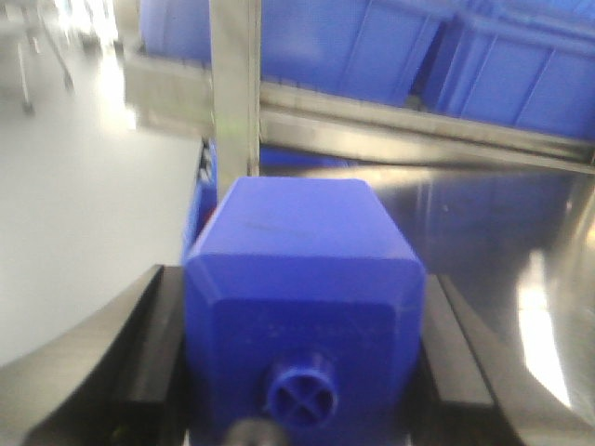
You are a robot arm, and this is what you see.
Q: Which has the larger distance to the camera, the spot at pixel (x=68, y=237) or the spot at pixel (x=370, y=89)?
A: The spot at pixel (x=68, y=237).
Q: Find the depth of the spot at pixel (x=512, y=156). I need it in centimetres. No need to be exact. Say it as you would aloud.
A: Seventy-four centimetres.
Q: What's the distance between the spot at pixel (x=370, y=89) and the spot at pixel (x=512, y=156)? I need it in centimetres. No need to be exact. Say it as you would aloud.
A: Twenty-five centimetres.
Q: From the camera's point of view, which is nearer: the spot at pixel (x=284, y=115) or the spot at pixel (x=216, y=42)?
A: The spot at pixel (x=216, y=42).
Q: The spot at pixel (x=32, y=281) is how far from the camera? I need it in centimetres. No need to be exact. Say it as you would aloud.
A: One hundred forty-four centimetres.
